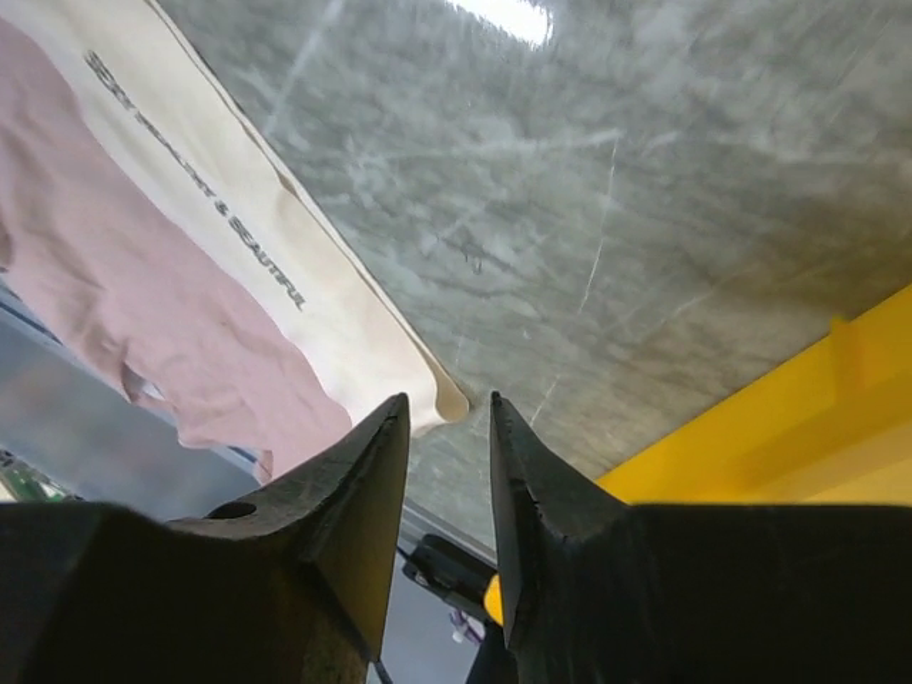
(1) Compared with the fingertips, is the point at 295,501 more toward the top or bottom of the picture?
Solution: The point at 295,501 is nearer the bottom of the picture than the fingertips.
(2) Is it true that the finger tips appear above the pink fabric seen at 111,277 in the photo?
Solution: No.
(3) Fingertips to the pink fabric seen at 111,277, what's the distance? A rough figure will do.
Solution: Around 28 cm, I'd say.
